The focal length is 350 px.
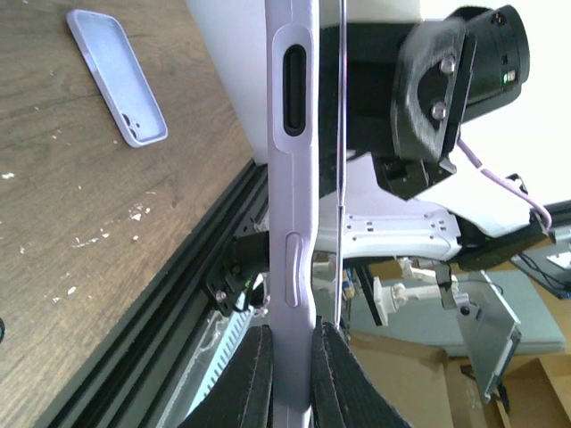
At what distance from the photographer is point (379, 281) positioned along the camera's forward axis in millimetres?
1547

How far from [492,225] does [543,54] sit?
38.9cm

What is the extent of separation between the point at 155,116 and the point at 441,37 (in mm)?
391

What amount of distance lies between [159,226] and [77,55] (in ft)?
0.66

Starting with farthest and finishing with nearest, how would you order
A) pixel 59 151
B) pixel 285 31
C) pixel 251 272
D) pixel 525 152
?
pixel 525 152 → pixel 251 272 → pixel 59 151 → pixel 285 31

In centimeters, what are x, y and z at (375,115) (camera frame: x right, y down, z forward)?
(4.9, -5.7, 19.7)

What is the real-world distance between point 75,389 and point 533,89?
80.1cm

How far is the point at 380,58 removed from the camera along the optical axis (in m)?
0.18

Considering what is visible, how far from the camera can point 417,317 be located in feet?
11.38

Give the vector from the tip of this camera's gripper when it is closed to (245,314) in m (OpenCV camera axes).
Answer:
(-0.068, 0.116, 0.445)

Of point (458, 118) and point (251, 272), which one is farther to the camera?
point (251, 272)

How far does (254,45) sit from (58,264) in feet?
1.83

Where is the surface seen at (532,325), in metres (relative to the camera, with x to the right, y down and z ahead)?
(2.301, 1.030, 3.271)

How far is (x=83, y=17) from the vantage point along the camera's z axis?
0.38m

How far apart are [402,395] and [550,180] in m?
3.12

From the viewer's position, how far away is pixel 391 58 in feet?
0.60

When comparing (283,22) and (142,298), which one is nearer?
(283,22)

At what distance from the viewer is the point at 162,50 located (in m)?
0.52

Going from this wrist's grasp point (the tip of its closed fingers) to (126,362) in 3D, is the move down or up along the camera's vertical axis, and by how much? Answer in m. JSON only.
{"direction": "down", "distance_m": 0.104}

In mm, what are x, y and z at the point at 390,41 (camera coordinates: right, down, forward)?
(53, -92, 182)

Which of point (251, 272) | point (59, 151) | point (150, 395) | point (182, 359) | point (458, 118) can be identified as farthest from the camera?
point (251, 272)

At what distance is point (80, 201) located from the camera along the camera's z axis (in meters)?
0.33

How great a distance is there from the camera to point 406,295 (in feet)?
4.75

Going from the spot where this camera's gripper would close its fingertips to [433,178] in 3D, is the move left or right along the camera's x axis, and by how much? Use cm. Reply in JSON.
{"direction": "right", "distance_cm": 13.2}

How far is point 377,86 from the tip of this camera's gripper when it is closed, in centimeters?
15.2

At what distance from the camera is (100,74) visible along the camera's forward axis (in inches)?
14.74
